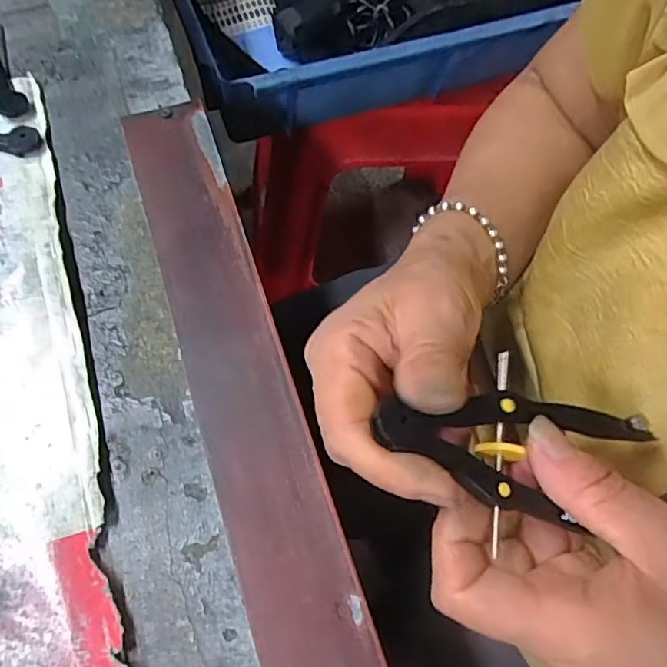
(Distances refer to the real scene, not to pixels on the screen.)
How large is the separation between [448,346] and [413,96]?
0.454m

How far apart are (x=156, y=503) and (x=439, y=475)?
13.5cm

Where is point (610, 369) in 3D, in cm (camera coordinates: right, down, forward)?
(11.7, 1.7, 25.3)

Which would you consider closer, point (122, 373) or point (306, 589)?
point (306, 589)

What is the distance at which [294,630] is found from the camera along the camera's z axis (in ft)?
0.740

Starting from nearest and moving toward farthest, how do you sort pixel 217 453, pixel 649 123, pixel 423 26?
pixel 649 123 < pixel 217 453 < pixel 423 26

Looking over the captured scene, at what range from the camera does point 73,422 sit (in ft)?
0.841

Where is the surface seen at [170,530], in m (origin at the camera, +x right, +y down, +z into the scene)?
(-0.074, 0.090, 0.241)

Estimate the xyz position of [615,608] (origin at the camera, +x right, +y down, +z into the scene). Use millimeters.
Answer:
(84, 83, 169)

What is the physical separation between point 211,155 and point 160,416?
0.503 feet

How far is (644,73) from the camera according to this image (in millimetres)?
234

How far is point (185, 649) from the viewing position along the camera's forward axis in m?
0.220

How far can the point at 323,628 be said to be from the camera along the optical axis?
22.7 centimetres

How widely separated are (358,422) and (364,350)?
1.20 inches

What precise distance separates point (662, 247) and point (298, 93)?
1.176 ft

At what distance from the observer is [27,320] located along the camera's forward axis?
276 mm

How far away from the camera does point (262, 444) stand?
0.850 ft

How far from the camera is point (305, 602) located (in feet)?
0.756

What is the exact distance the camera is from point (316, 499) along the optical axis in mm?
250

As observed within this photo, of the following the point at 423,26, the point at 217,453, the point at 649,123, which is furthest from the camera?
the point at 423,26

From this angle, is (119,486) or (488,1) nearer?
(119,486)

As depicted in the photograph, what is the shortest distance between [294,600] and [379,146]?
510mm

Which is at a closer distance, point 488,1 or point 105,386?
point 105,386
